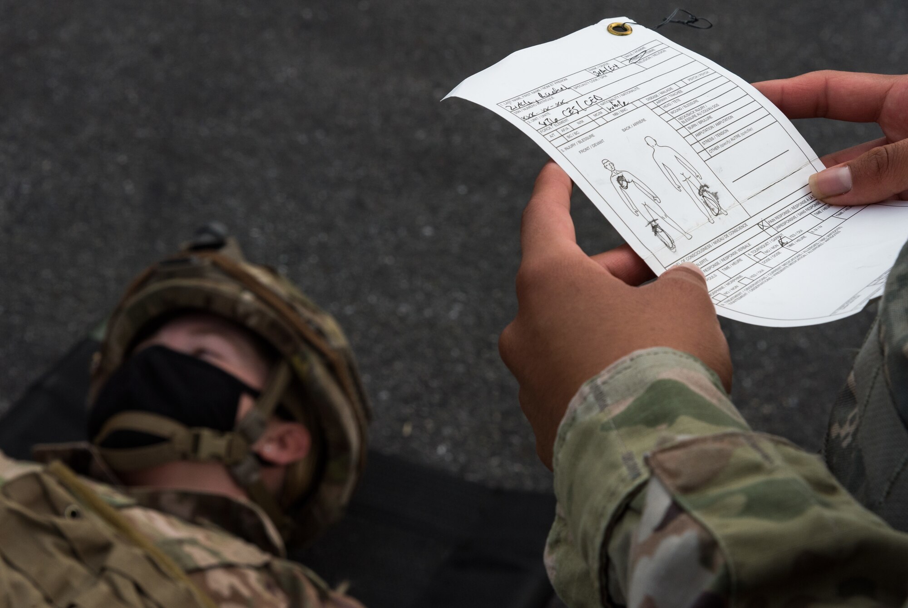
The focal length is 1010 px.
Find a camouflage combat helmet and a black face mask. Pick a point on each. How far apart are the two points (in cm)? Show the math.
Camouflage combat helmet: at (288, 385), depth ~ 85.8 cm
Black face mask: at (168, 395), depth ~ 81.5 cm
Offset in the image plane ~ 9.0 cm
Depth offset = 85.8 - 81.5 = 4.3 cm
Straight-line distance = sqrt(offset in the image plane**2 + depth offset**2) = sqrt(9.0**2 + 4.3**2) = 10.0 cm
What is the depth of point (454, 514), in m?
0.884
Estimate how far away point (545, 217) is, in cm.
53.5
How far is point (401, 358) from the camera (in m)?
0.976
